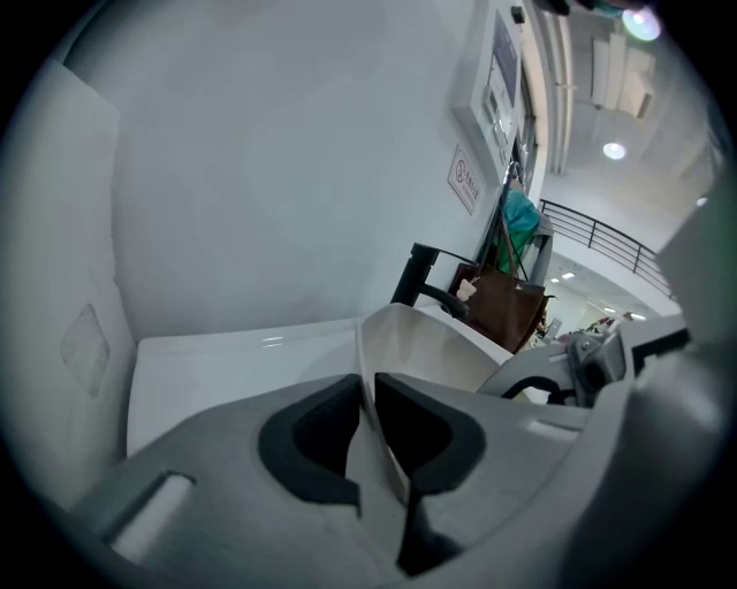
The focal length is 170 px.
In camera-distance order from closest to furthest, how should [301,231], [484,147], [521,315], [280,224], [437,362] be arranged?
[280,224] < [301,231] < [437,362] < [484,147] < [521,315]

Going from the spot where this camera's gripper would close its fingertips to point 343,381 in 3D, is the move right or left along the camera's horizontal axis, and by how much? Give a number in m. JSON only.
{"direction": "left", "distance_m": 0.022}

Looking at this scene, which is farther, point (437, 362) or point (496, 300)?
point (496, 300)

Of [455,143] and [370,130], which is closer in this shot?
[370,130]

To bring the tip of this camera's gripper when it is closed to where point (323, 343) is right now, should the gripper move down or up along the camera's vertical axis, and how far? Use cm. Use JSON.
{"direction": "down", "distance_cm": 2.4}

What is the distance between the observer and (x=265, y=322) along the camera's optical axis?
23.6cm

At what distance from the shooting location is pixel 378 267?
34.7 cm

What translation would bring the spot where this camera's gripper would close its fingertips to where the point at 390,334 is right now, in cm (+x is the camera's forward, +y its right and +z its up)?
(12.0, 2.3, -0.6)

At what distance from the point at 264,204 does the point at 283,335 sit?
0.17 m

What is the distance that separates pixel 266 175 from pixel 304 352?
0.720 feet

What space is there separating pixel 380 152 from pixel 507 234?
62.9 centimetres

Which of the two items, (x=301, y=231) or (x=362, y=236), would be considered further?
(x=362, y=236)

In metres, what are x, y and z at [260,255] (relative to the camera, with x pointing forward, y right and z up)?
(0.195, -0.134, 0.043)

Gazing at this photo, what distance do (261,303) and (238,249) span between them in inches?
3.21

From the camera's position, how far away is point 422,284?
0.27 m

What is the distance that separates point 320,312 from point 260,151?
0.25m

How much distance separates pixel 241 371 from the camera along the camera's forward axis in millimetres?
147

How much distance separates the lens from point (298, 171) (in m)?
0.18

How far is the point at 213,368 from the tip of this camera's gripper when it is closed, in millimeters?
166

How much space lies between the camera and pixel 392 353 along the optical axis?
23.5 centimetres

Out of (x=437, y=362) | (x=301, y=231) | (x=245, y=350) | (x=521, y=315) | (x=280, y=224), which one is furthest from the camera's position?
(x=521, y=315)

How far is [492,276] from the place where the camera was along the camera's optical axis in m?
0.58

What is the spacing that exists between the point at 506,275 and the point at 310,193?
67.8 cm

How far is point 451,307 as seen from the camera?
23.3 cm

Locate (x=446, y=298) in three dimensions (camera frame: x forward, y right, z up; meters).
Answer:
(0.240, 0.113, -0.012)

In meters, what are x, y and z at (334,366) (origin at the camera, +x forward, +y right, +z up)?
(0.213, -0.044, -0.099)

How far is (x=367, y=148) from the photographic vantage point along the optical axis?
0.723 feet
